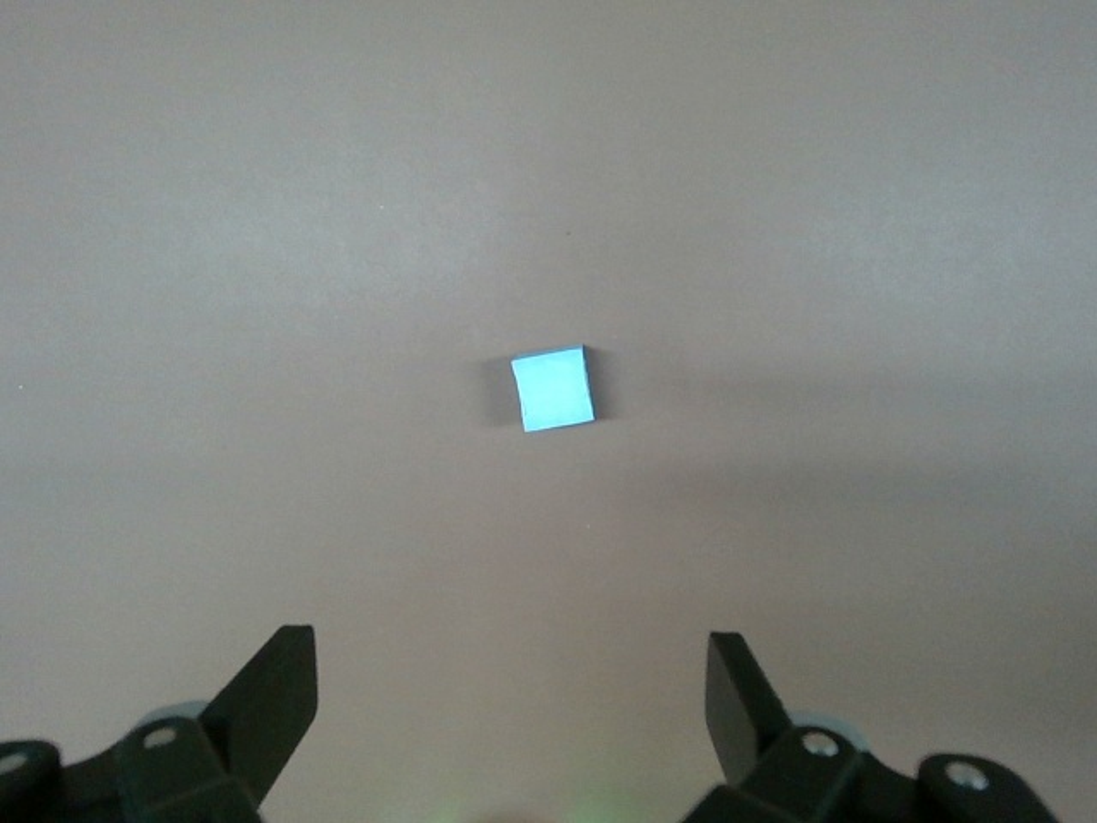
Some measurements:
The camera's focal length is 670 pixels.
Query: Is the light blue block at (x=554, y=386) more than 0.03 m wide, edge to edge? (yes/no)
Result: yes
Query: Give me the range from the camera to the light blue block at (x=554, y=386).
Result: 0.56 m
